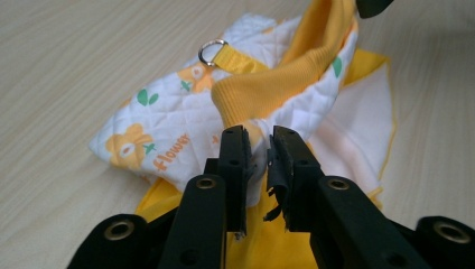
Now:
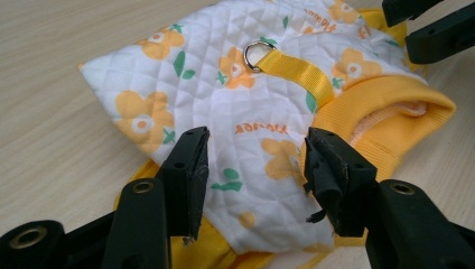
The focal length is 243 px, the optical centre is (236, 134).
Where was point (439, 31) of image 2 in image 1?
moved
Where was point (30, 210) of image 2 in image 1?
out of view
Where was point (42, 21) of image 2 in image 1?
out of view
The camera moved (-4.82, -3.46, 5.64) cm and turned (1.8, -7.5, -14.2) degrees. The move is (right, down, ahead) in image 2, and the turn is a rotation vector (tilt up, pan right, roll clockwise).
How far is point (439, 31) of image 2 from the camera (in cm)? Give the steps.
In image 1: it moved, so can't triangulate
Estimated depth ≈ 13.3 cm
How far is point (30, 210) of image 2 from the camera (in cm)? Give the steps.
In image 1: out of view, so can't triangulate
Estimated depth ≈ 11.7 cm
